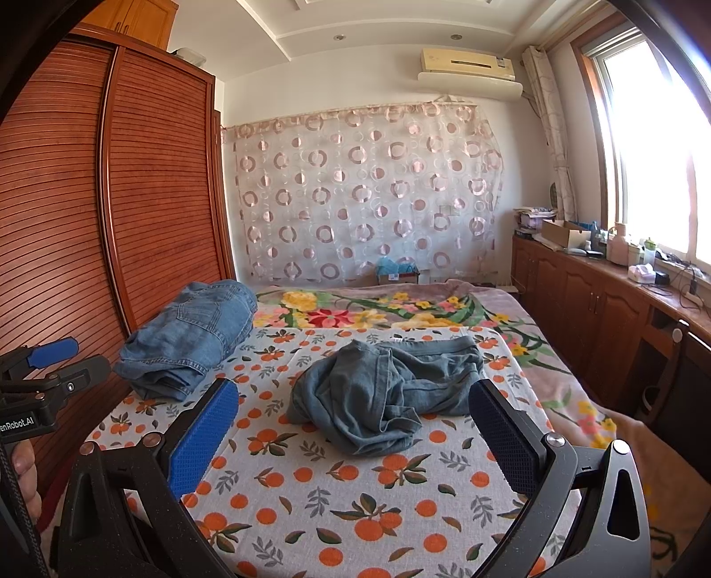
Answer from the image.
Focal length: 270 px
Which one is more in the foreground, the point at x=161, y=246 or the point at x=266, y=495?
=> point at x=266, y=495
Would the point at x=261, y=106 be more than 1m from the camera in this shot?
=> yes
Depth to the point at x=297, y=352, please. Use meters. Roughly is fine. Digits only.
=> 0.45
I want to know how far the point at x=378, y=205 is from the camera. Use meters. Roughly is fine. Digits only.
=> 1.72
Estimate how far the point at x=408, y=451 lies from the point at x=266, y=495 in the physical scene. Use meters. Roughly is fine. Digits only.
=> 0.14
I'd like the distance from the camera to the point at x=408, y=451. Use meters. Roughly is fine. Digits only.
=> 0.24
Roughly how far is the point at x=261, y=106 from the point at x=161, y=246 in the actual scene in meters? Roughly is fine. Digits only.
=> 1.43
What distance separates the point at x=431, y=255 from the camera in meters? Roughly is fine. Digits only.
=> 1.80
